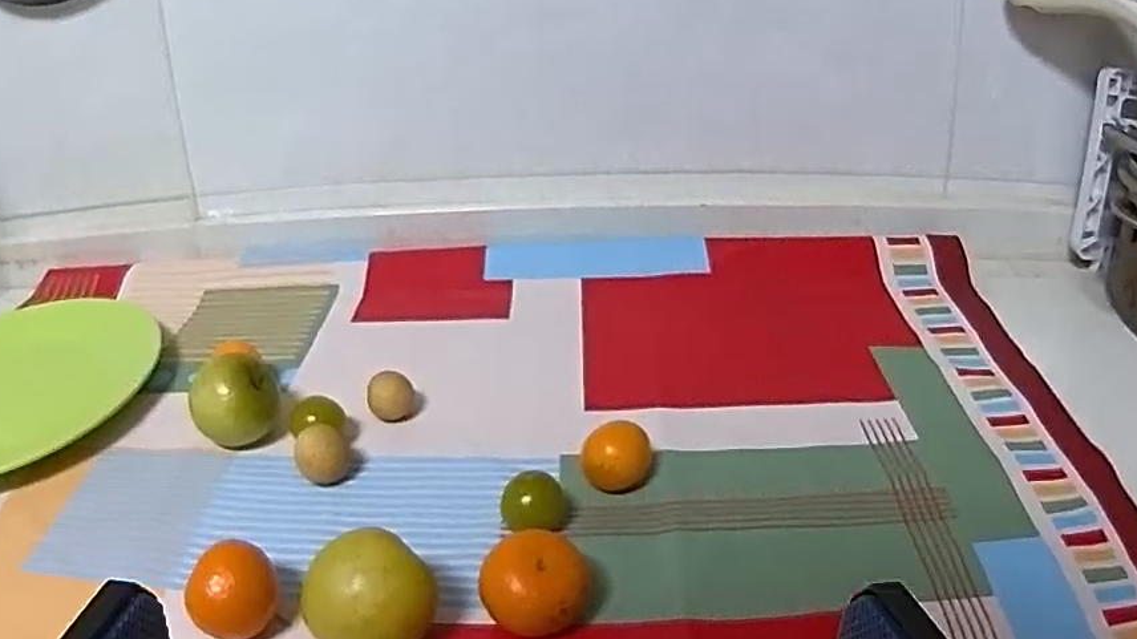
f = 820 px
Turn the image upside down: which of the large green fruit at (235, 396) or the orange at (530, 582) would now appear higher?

the orange

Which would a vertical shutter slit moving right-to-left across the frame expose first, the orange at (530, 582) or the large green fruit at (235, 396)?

the orange

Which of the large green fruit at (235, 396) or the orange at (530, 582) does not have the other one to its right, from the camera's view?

the orange

